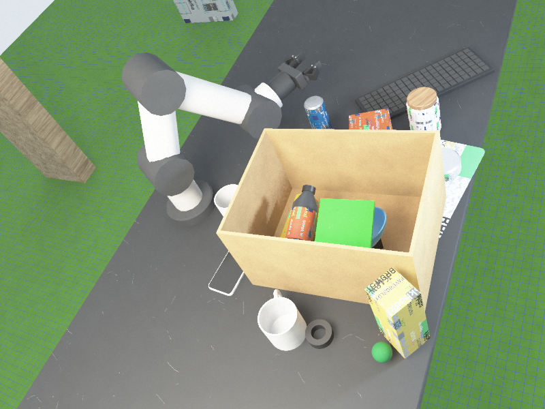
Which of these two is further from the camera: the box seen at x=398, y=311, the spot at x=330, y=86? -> The spot at x=330, y=86
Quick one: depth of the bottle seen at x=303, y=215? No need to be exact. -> 1.09 m
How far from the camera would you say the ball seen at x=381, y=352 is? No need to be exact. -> 0.97 m
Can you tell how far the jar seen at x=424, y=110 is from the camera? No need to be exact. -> 1.24 m
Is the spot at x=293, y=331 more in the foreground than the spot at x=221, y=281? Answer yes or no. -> Yes
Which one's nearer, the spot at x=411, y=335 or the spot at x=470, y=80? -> The spot at x=411, y=335
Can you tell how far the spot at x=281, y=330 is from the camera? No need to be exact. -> 1.11 m
